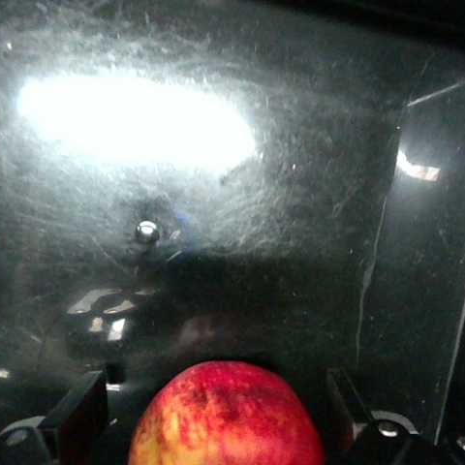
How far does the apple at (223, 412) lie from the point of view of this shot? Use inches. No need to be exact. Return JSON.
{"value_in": 5}
